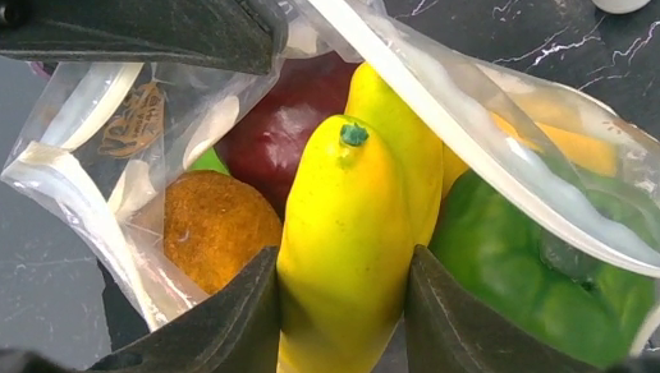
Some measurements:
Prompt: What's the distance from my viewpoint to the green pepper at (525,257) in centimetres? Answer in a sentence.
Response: Its depth is about 17.0 centimeters.

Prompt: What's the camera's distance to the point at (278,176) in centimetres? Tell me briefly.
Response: Estimated at 20.8 centimeters.

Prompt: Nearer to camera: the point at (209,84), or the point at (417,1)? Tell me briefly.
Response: Looks like the point at (209,84).

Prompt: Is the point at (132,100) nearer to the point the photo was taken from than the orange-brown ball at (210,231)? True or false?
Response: True.

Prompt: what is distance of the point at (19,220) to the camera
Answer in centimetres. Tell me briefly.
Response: Roughly 49.3 centimeters.

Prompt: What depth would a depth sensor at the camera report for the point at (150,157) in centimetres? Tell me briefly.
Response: About 17.7 centimeters.

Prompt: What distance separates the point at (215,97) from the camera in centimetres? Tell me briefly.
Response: Looks like 17.5 centimeters.

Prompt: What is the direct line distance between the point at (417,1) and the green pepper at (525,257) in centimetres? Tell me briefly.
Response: Close to 21.6 centimeters.

